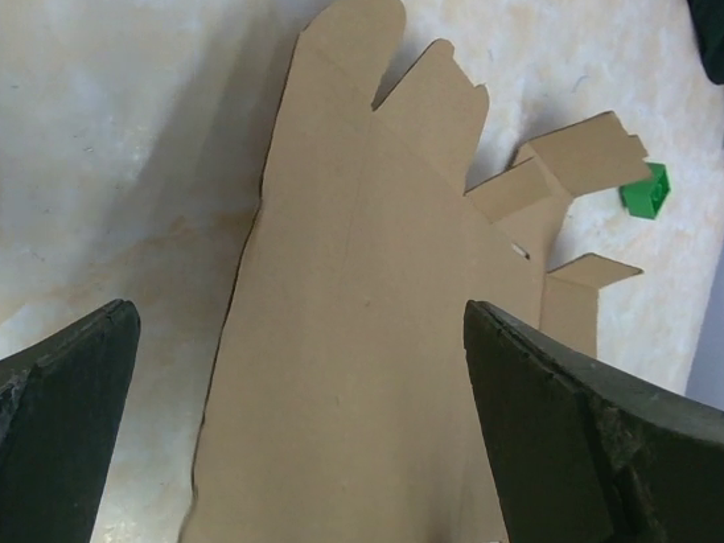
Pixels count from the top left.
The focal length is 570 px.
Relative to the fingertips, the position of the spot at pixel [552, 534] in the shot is lower.
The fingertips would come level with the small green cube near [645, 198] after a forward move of 223 mm.
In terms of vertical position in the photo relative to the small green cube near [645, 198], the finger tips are further down.
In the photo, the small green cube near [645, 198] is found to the right of the gripper.
